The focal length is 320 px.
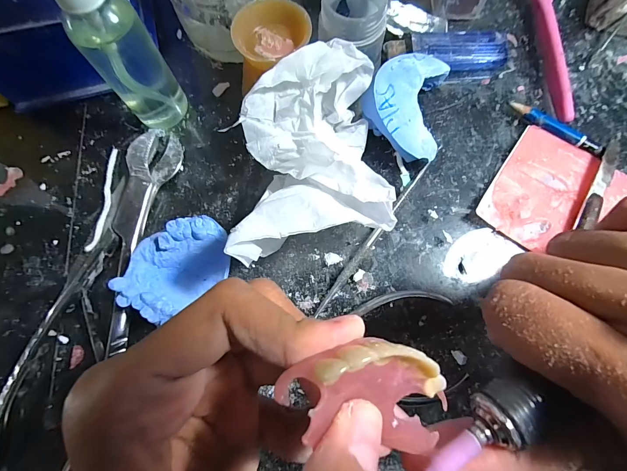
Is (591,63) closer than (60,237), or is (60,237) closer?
(60,237)

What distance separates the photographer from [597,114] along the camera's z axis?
21.0 cm

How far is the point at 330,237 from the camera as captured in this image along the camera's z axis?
19.3 centimetres

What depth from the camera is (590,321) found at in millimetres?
82

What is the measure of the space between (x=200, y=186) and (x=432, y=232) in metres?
0.147

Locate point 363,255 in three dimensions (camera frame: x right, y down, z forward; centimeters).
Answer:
(2.9, 1.2, 18.5)

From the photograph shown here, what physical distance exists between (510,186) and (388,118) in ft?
0.285

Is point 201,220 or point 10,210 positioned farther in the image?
point 10,210

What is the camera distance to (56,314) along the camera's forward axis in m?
0.177

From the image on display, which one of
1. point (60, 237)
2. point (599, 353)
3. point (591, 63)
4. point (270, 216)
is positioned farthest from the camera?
point (591, 63)

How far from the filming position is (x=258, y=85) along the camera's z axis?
0.550 ft

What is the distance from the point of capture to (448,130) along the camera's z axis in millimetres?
210

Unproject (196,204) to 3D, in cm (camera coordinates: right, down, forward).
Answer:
(-7.4, -2.0, 20.2)

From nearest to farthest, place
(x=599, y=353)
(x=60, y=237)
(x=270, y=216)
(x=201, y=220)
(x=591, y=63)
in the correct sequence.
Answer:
(x=599, y=353) → (x=270, y=216) → (x=201, y=220) → (x=60, y=237) → (x=591, y=63)

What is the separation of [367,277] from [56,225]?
19.5 centimetres

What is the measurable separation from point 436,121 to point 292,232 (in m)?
0.135

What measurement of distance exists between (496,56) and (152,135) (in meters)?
0.234

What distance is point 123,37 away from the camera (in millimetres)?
171

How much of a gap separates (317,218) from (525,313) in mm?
89

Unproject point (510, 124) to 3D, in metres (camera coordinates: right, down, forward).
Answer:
(0.130, -0.073, 0.210)

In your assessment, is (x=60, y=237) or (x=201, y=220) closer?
(x=201, y=220)

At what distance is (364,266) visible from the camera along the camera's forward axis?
18.8 cm

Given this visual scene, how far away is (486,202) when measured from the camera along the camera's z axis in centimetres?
19.3
